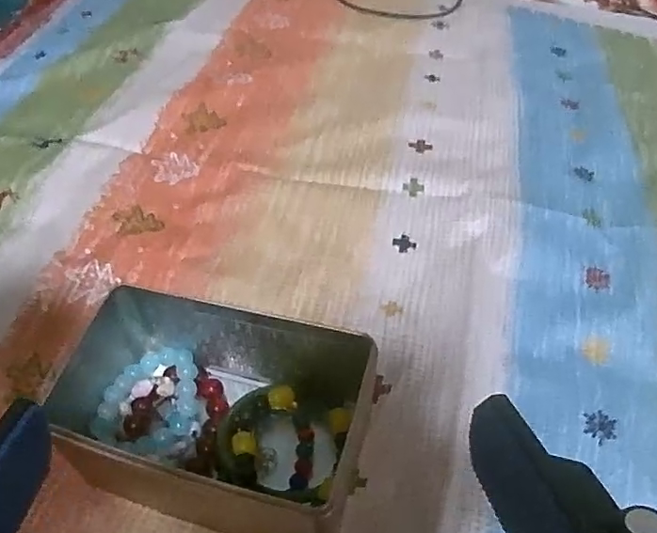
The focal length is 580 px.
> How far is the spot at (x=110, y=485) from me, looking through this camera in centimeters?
about 26.2 cm
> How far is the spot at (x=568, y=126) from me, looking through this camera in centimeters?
about 49.5 cm
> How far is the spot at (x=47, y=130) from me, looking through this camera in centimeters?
about 48.9 cm
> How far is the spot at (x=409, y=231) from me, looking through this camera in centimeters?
about 40.5 cm
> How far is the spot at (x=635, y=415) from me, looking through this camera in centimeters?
about 30.5 cm
